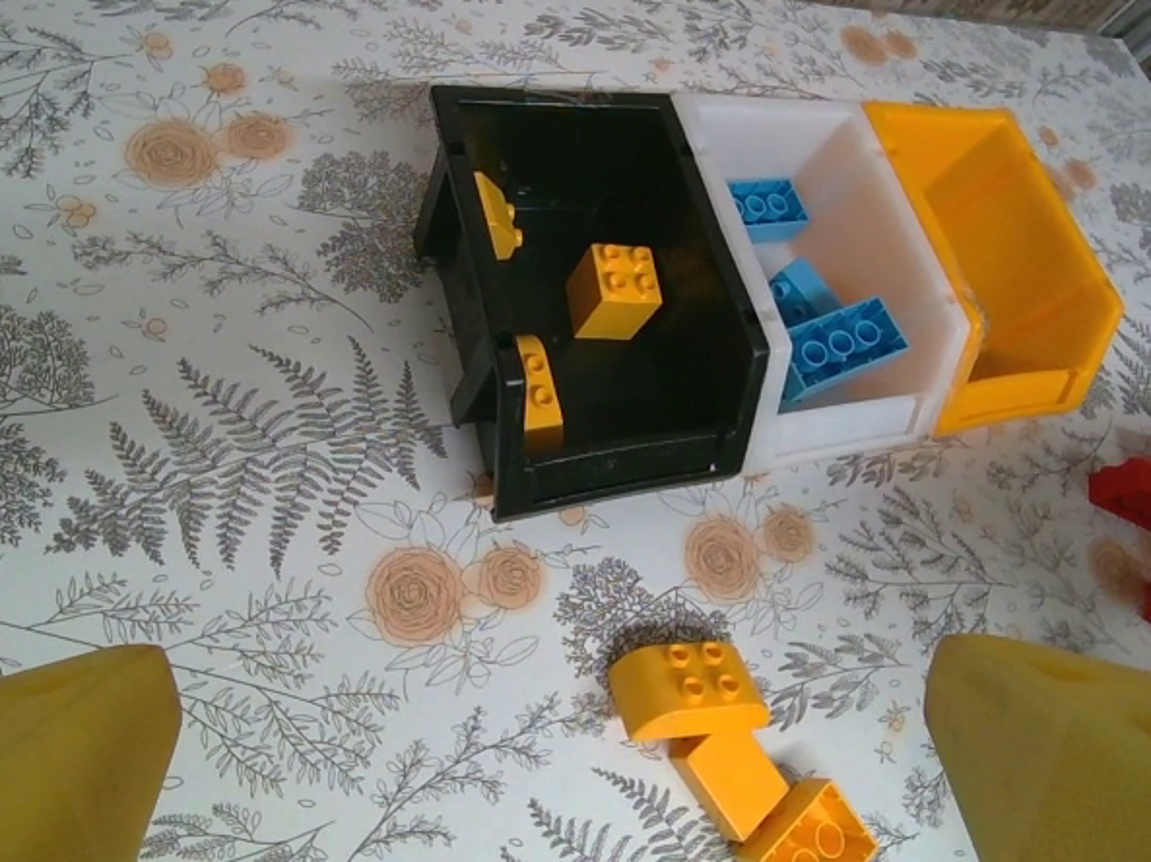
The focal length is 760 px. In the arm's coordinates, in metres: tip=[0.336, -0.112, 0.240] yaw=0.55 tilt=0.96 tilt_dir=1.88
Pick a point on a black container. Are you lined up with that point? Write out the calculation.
Black container: at (462, 185)
Where the gripper would land if lowered straight down: (365, 747)
Error right in the image ≈ 0.012 m
Error up in the image ≈ 0.203 m
Image right, in the arm's axes = (cos(yaw), sin(yaw)) = (cos(0.55), sin(0.55)) = (0.853, 0.523)
Image up, in the arm's axes = (-sin(yaw), cos(yaw)) = (-0.523, 0.853)
Move = error right × image right + error up × image up = 0.012 × (0.853, 0.523) + 0.203 × (-0.523, 0.853) = (-0.096, 0.179) m
Goal = tip + move = (0.336, -0.112) + (-0.096, 0.179) = (0.240, 0.067) m
Length of the move = √((-0.096)² + 0.179²) = 0.203 m
Lined up (within 0.02 m)? 0.203 ≥ 0.02, so no
